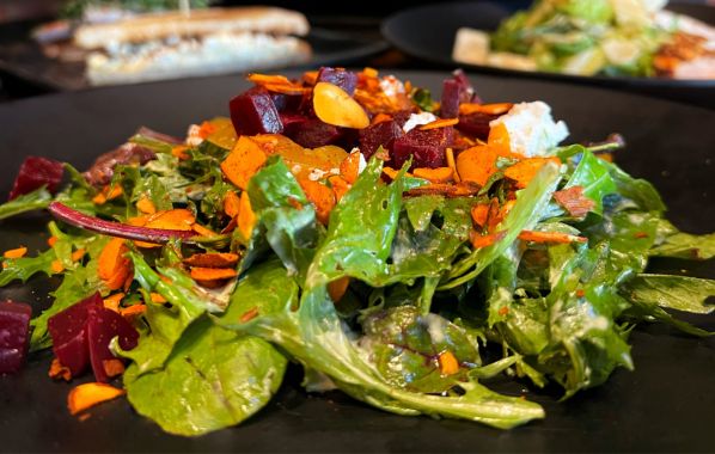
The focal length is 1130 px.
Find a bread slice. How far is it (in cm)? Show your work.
Position in the image: (191, 25)
Edges: (74, 35), (304, 16)
Size in pixels = √((304 - 74)² + (35 - 16)²) = 231 px
Actual size ≈ 13.8 cm
Depth = focal length · actual size / size in pixels = 1130 · 13.8 / 231 = 67.5 cm
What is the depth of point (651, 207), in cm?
30.2
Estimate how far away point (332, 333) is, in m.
0.237
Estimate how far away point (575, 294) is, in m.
0.241
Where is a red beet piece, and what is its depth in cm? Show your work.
Position in the image: (73, 333)
Edges: (72, 375), (79, 301)
Size in pixels = √((79 - 72)² + (375 - 301)²) = 74 px
Actual size ≈ 1.6 cm
Depth = focal length · actual size / size in pixels = 1130 · 1.6 / 74 = 24.4 cm
